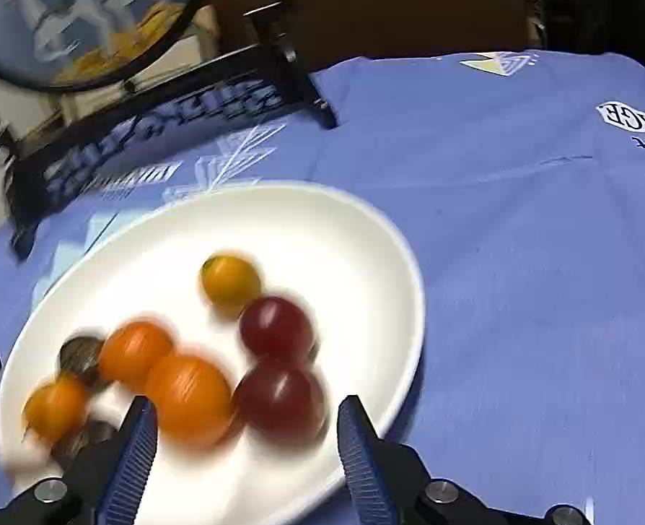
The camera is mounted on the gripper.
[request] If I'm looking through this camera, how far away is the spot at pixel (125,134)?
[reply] about 463 mm
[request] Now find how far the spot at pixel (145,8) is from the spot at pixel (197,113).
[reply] about 141 mm
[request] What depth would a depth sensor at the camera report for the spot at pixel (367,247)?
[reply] about 253 mm
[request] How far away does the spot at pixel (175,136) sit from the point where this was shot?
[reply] about 490 mm
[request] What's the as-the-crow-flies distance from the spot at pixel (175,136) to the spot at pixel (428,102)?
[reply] about 291 mm
